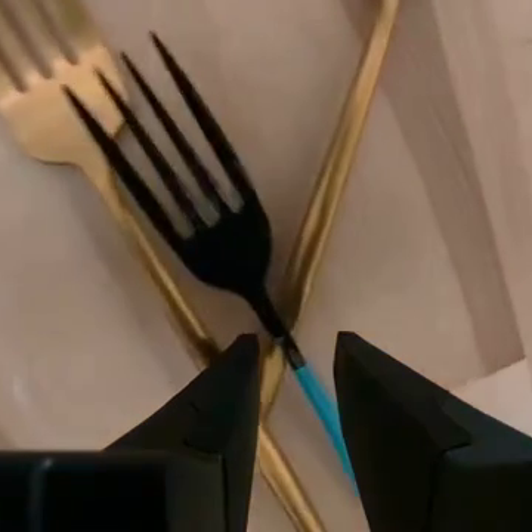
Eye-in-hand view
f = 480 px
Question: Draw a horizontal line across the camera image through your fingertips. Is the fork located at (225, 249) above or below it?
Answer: The fork located at (225, 249) appears above the fingertips in the camera image.

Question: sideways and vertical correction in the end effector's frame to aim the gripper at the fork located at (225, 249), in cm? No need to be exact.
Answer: It's 2 cm left and 2 cm up.

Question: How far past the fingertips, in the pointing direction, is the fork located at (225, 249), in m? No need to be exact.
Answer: Still 0.01 m.

